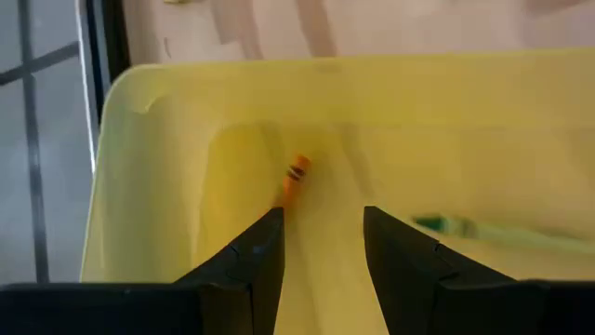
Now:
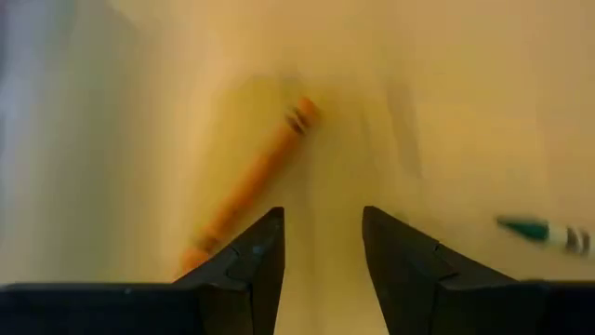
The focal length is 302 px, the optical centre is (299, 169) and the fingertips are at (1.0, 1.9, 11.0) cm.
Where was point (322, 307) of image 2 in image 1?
[319, 306]
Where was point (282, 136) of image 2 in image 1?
[287, 187]
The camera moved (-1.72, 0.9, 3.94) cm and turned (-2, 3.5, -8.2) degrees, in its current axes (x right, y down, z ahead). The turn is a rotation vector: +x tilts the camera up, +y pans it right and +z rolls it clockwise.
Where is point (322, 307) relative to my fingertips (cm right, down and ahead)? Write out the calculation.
Match in image 1: (319, 306)
Lens distortion: small
Corrected for the turn = (319, 306) rotated by (2, -3.5, 8.2) degrees = (282, 294)
Disparity in x = 282 − 322 = -40 px
Pixels from centre = 282 − 299 = -17 px
Depth = (focal length × move right − pixels from centre × move ahead) / disparity = (302 × (-1.72) − (-17) × 3.94) / (-40) = (-519.44 − (-66.98)) / (-40) = -452.46 / (-40) = 11.3 cm
Right of the camera = (x − centre x) × depth / focal length = (322 − 299) × 11.3 / 302 = 0.9 cm
Down from the camera = (y − centre y) × depth / focal length = (307 − 169) × 11.3 / 302 = 5.2 cm
Offset = (right, down, depth) − fingertips = (0.9, 5.2, 11.3) − (1.0, 1.9, 11.0) = (-0.1, 3.3, 0.3) cm
Is that point where the fingertips would close? no
